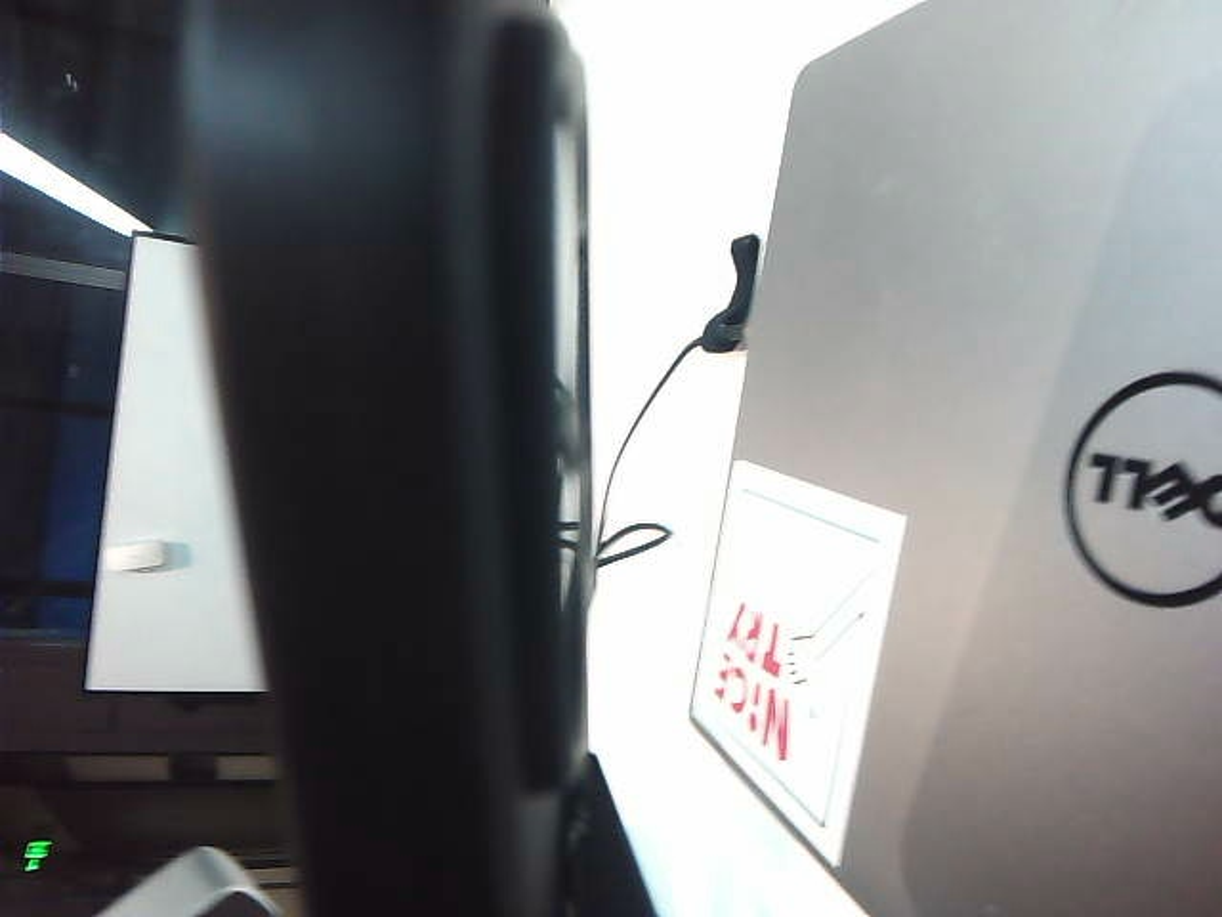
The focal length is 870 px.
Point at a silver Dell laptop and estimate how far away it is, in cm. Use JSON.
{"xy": [986, 367], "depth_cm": 19.1}
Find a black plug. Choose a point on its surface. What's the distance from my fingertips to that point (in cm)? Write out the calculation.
Where the fingertips would meet: pixel (540, 793), depth ≈ 9.6 cm
Black plug: pixel (722, 333), depth ≈ 34.2 cm
Ahead = object depth - fingertip depth = 34.2 - 9.6 = 24.6 cm
Right of the fingertips ≈ 4.9 cm
Down from the fingertips ≈ -8.5 cm
Total distance = sqrt(ahead^2 + right^2 + down^2) = sqrt(24.6^2 + 4.9^2 + (-8.5)^2) = 26.5 cm
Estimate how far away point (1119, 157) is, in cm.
16.4
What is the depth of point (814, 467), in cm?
25.0
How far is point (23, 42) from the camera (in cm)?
440.2
